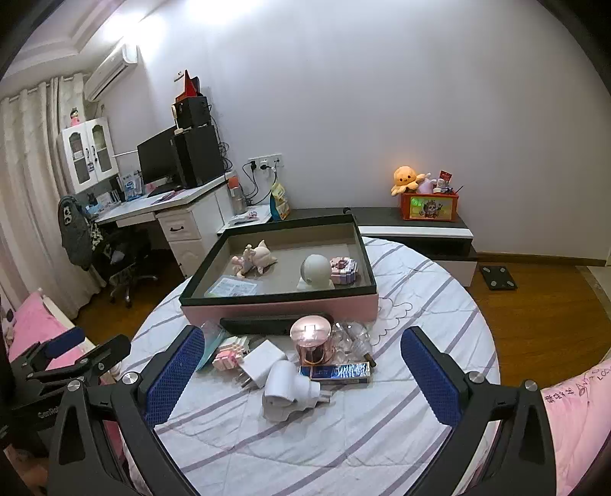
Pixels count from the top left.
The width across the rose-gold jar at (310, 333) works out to 3.8 centimetres.
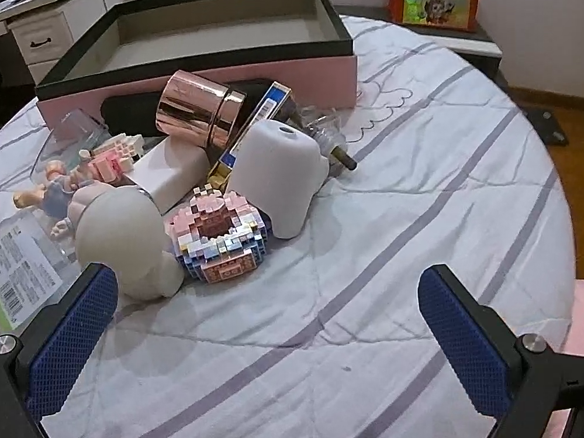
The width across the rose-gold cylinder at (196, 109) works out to 5.1 centimetres.
